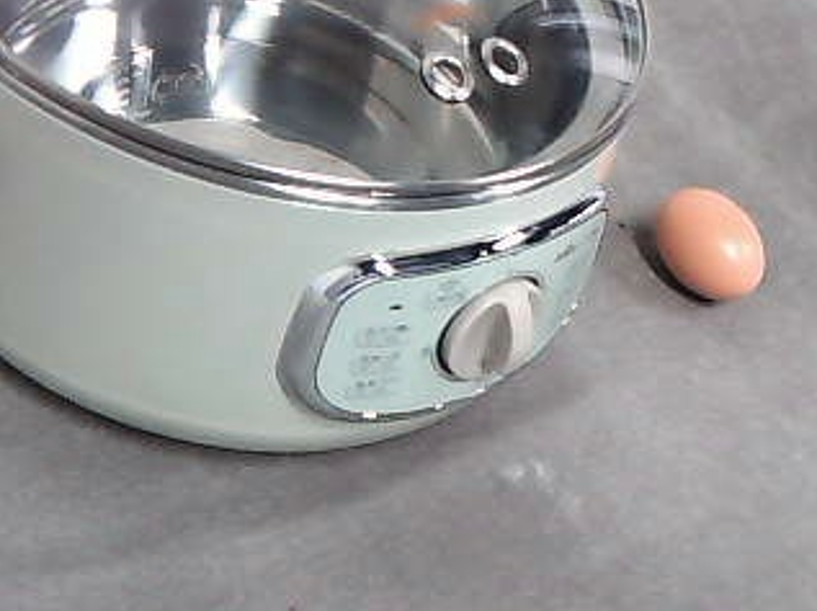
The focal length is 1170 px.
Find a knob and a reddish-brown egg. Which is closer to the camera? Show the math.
Knob: at (490, 333), depth ~ 36.7 cm
Reddish-brown egg: at (707, 238), depth ~ 53.7 cm
Comparison: 36.7 < 53.7
Closer: knob
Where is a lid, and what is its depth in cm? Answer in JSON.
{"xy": [243, 68], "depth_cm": 47.4}
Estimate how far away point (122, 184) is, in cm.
30.6
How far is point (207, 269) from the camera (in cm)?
32.2
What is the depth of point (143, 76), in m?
0.453
